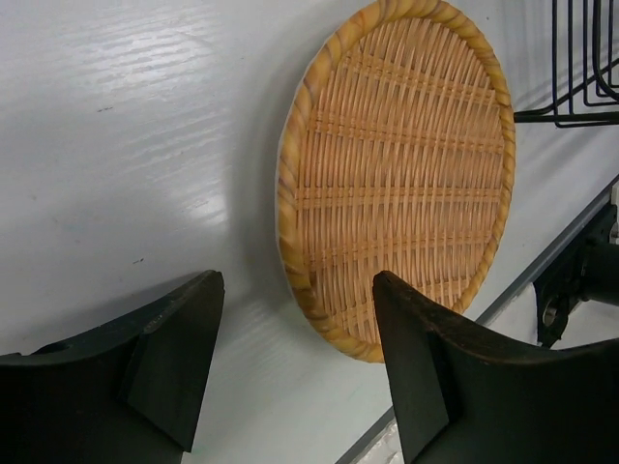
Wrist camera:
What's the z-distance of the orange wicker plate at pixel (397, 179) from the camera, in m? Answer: 0.194 metres
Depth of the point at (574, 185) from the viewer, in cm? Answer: 36.9 centimetres
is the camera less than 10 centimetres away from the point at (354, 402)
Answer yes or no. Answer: No
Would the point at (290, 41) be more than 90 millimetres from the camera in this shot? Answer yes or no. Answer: Yes
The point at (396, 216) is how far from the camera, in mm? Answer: 196 millimetres
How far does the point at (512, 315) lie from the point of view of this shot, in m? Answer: 0.324 metres
